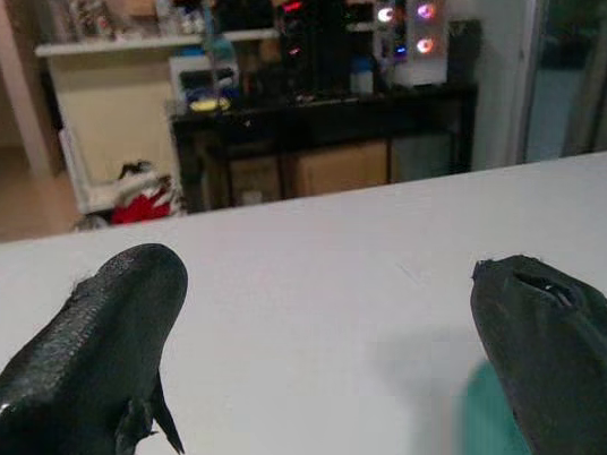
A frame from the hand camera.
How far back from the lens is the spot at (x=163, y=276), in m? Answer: 0.090
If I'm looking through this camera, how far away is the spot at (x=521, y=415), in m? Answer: 0.083
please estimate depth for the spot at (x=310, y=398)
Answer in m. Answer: 0.290
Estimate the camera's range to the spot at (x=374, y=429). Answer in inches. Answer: 10.5
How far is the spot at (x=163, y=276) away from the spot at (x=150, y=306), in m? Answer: 0.009
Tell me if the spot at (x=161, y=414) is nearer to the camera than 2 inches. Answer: no
